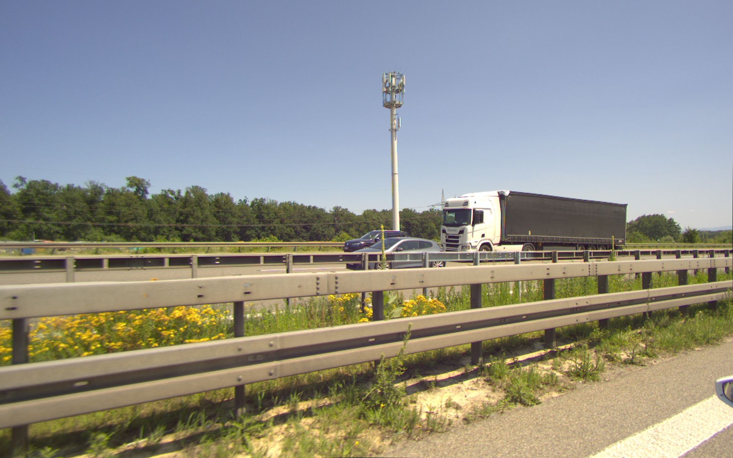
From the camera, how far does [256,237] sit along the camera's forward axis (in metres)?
31.2

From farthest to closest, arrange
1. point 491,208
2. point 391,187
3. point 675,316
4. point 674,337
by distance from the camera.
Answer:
1. point 391,187
2. point 491,208
3. point 675,316
4. point 674,337

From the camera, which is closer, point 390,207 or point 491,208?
point 491,208

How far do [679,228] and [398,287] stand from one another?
90.1 m

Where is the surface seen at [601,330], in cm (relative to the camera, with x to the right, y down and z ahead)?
(334, 136, 541)

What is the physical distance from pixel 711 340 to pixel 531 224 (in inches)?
748

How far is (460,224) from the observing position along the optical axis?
75.2ft

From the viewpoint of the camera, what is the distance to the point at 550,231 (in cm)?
2461

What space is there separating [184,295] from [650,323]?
664cm

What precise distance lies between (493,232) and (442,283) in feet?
63.0

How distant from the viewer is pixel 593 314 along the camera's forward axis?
4843mm

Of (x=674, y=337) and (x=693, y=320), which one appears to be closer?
(x=674, y=337)

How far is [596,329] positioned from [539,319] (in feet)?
5.76

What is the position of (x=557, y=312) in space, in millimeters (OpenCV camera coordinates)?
(2261, 936, 4511)

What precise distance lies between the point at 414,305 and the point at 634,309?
315 cm

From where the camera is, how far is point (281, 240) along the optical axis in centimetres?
2715

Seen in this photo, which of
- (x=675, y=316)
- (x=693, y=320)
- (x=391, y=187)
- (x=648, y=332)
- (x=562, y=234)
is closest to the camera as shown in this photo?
(x=648, y=332)

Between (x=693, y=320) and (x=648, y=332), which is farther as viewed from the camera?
(x=693, y=320)

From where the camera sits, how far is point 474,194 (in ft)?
77.4

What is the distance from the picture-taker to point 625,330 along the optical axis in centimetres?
524

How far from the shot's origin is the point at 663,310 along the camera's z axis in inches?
282

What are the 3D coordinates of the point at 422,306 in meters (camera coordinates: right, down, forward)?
(0.84, 1.14, 5.96)

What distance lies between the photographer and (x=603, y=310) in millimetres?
4943
